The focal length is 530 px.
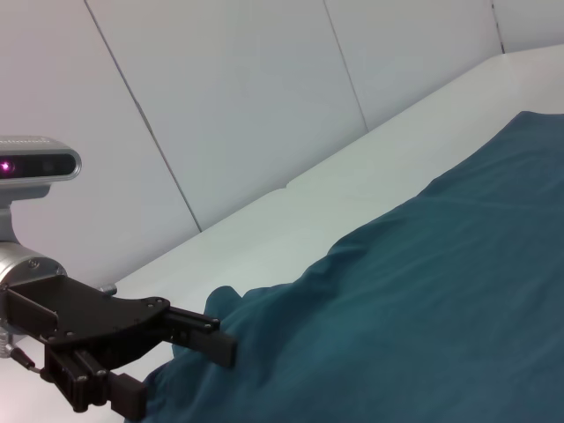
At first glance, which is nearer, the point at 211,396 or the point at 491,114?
the point at 211,396

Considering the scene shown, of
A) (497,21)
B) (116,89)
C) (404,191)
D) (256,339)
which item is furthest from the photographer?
(497,21)

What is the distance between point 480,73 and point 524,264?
726 millimetres

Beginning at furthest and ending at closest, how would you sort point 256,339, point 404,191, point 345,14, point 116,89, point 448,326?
point 345,14 → point 116,89 → point 404,191 → point 256,339 → point 448,326

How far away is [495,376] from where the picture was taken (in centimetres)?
35.5

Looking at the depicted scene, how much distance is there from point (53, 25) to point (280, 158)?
1.355 feet

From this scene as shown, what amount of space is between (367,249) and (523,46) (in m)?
0.772

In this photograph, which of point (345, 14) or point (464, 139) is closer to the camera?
point (464, 139)

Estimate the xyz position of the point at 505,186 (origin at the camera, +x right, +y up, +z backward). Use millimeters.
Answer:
(241, 30, -594)

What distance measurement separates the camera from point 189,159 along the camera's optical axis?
34.83 inches

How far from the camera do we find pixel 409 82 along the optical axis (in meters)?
1.073

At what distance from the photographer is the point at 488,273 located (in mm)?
462

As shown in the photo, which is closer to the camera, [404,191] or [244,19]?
[404,191]

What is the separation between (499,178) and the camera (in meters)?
0.617

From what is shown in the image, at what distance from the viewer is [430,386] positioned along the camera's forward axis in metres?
0.370

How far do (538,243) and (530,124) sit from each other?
0.995 ft

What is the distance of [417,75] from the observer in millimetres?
1080

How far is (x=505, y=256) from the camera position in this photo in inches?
18.70

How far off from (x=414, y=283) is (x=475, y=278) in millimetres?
54

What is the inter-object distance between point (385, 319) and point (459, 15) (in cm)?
85.6

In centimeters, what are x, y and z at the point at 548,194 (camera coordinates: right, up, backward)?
(26.3, 1.9, -54.2)

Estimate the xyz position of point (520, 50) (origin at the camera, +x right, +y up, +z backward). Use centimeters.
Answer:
(48.6, 34.0, -112.4)

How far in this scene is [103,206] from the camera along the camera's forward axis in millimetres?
832
